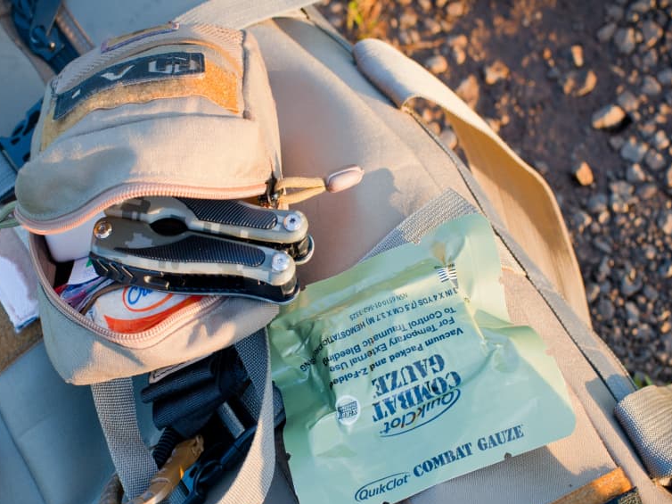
Q: Please estimate how far the multi-tool located at 201,246 lies from the tan pouch located at 146,152. Answer in a sentence.
A: distance from the multi-tool located at 201,246 to the tan pouch located at 146,152 is roughly 1.9 inches
Q: Along the viewing direction, how far away is the plastic buckle located at 153,489? Answer in a sentence.
A: Seen from the camera, the plastic buckle located at 153,489 lies at a depth of 19.0 inches.
Q: Could you estimate how far the tan pouch located at 146,152 is from the camera? Answer in a sentence.
A: The tan pouch located at 146,152 is at a depth of 18.0 inches.
Q: From the camera, how far is the point at 563,436? Answer in a sentence.
A: The camera's distance to the point at 563,436 comes out to 18.8 inches.
Q: what is distance of the multi-tool located at 201,246 to the camera
Answer in a sentence.
A: The multi-tool located at 201,246 lies at roughly 18.7 inches from the camera.
Q: Give the depth of the green foil package located at 410,375 relative to the camera. Answer in a sentence.
A: The green foil package located at 410,375 has a depth from the camera of 19.3 inches.
Q: Estimate, in the real 3D scene, the distance from the green foil package located at 410,375 to the plastic buckle located at 153,489. Answer in a sentence.
A: distance from the green foil package located at 410,375 to the plastic buckle located at 153,489 is roughly 5.1 inches
Q: Camera distance of the point at 582,370? Answer in a sentence.
A: In camera coordinates, the point at 582,370 has a depth of 20.7 inches.
